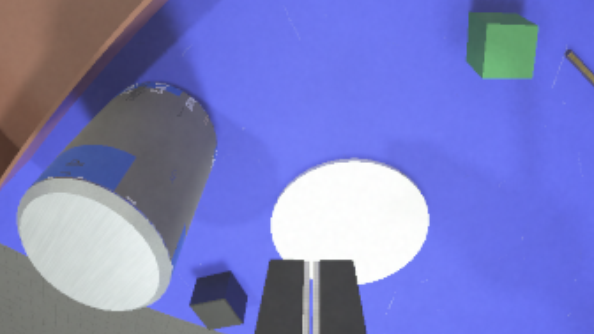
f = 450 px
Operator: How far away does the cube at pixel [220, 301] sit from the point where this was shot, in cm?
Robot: 29.6 cm.
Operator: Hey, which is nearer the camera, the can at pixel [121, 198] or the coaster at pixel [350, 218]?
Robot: The can.
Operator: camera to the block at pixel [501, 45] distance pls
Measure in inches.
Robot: 7.8 in.
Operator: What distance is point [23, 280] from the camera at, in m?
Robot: 1.478 m.
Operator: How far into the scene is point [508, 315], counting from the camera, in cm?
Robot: 34.1 cm.
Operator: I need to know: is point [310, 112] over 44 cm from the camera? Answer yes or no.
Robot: No.
